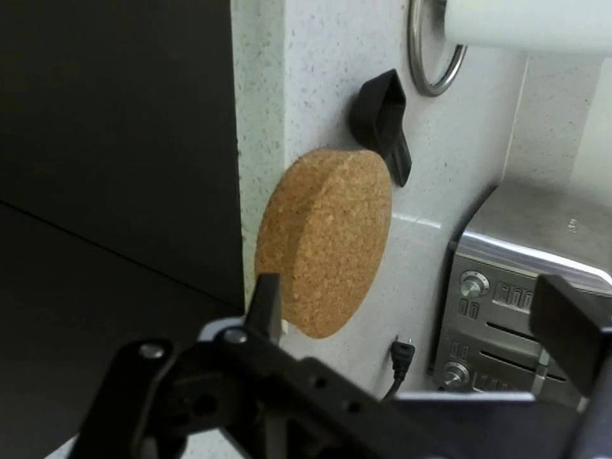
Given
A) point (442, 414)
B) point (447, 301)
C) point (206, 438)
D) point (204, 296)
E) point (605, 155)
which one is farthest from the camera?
point (605, 155)

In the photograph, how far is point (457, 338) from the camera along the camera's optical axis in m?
0.621

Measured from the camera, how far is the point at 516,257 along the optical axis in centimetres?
54.1

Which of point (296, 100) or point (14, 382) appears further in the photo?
point (14, 382)

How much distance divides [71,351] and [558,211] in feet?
1.955

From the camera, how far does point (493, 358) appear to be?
1.975 feet

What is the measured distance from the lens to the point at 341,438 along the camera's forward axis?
0.077m

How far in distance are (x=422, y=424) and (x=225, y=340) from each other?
1.95 inches

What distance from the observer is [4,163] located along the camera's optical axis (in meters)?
0.469

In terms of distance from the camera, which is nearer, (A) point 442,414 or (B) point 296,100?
(A) point 442,414

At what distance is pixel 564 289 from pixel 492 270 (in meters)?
0.442

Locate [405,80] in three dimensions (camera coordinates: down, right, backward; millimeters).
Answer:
(-112, 75, -352)

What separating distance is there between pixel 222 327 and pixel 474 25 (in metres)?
0.321

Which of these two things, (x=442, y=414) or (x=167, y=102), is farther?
(x=167, y=102)

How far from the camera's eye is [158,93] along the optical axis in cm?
29.4

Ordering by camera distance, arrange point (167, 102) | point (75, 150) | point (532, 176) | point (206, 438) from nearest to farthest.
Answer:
point (206, 438) < point (167, 102) < point (75, 150) < point (532, 176)

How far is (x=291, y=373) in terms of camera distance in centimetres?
9.1

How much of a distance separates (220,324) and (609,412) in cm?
8.4

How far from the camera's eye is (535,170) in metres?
0.745

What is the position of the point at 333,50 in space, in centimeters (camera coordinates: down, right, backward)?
(-10.0, 1.5, -26.1)

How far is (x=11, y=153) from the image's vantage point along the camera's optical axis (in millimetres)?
451

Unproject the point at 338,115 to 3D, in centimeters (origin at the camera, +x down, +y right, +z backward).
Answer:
(-6.9, 2.0, -28.3)

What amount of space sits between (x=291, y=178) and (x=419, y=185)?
225mm
